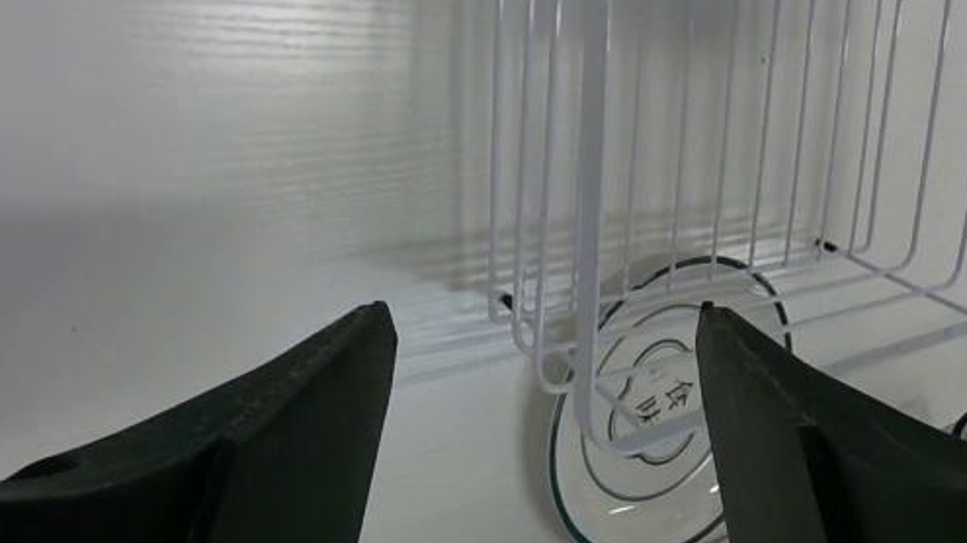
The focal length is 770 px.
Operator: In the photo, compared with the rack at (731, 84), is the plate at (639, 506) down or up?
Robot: Down.
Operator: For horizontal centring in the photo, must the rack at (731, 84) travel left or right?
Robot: Left.
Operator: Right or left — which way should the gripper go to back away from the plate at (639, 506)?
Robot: Left.
